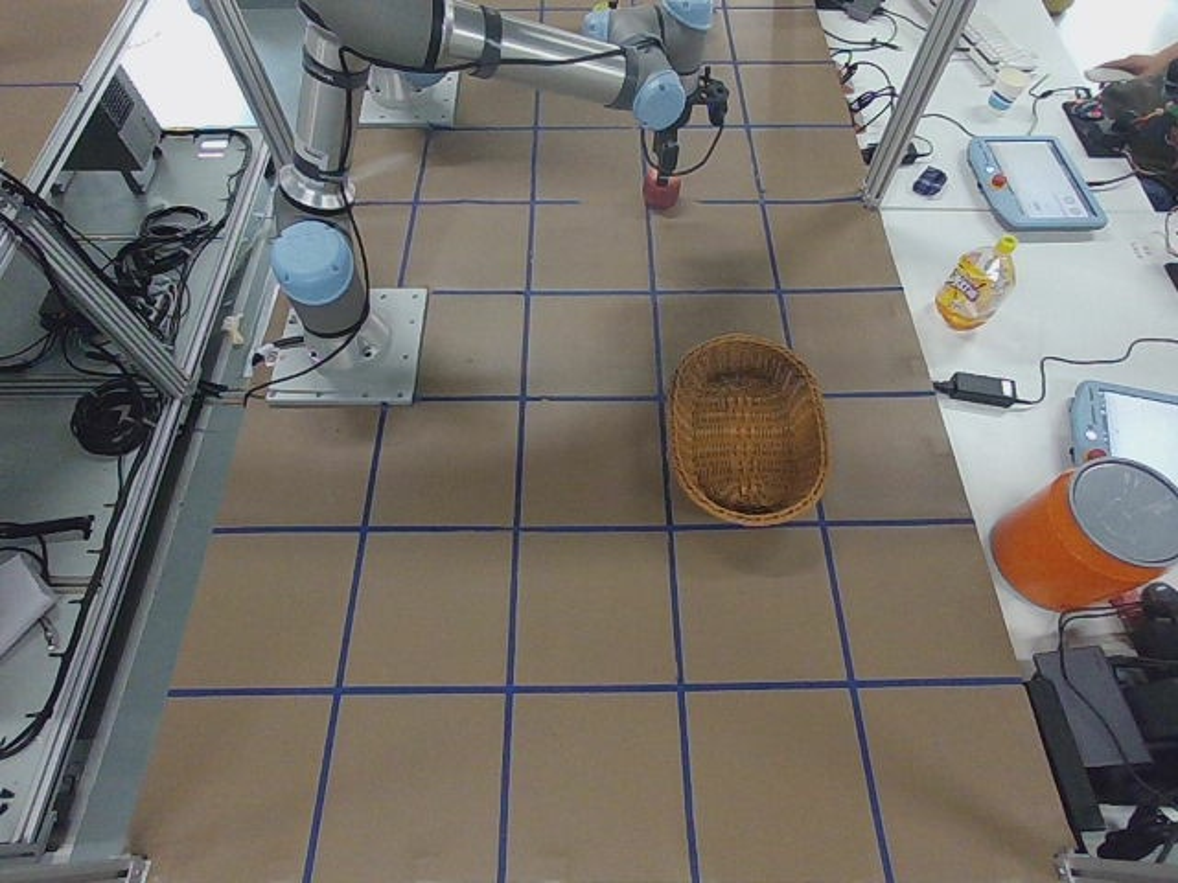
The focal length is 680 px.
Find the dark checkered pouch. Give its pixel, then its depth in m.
(930, 181), 1.520 m
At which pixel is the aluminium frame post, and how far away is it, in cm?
(945, 35), 110.0 cm
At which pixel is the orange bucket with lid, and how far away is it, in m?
(1103, 532), 0.915 m
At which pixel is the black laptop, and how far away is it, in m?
(1090, 733), 0.905 m
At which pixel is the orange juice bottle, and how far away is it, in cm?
(978, 286), 126.0 cm
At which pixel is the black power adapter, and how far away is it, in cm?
(993, 389), 125.5 cm
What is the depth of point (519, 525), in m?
1.061
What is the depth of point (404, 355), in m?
1.211
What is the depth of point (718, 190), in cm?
143.7
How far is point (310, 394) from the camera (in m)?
1.177
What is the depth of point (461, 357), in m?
1.223
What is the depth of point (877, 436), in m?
1.137
